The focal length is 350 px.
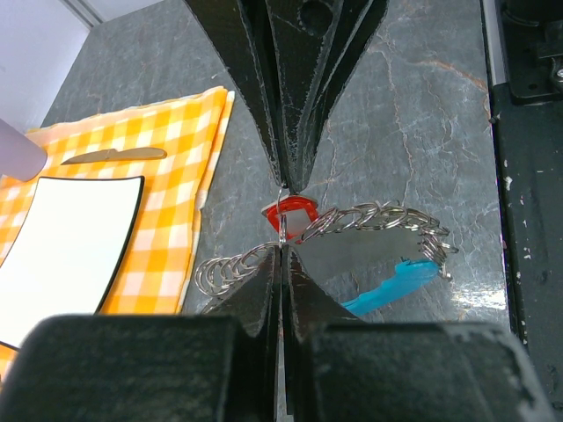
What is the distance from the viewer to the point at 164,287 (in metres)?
0.344

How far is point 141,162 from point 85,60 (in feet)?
1.202

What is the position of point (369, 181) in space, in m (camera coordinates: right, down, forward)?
(0.075, -0.027, 0.312)

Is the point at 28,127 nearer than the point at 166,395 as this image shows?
No

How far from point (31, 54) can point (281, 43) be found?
77.0 centimetres

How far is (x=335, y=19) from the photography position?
79 mm

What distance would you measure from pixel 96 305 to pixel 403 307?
0.301 metres

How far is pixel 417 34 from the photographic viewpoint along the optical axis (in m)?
0.361

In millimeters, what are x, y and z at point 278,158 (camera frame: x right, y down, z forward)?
(-3, -20, 129)

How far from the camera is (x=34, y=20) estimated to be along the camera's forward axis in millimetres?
647

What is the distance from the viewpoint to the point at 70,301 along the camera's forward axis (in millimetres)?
371

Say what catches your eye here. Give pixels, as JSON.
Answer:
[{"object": "keyring", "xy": [378, 218]}]

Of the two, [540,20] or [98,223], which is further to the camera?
[98,223]

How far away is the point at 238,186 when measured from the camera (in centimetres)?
36.9

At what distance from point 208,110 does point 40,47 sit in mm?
477

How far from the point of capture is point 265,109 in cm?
11.0

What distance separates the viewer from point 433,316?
0.811 ft

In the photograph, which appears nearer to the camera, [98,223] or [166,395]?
[166,395]
